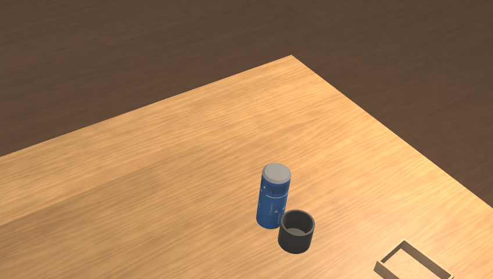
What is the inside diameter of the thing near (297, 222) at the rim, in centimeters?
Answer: roughly 5.6 cm
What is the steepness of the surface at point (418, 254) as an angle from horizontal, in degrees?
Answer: roughly 89 degrees
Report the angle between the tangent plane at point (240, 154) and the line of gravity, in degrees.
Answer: roughly 90 degrees
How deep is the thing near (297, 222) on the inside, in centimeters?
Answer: roughly 5.0 cm
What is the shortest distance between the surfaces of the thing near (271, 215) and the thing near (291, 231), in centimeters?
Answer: roughly 0.8 cm
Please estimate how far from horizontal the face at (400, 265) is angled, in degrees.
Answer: roughly 0 degrees
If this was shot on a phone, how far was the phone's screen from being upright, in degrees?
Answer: roughly 41 degrees
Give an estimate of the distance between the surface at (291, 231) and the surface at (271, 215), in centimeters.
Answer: roughly 5.9 cm
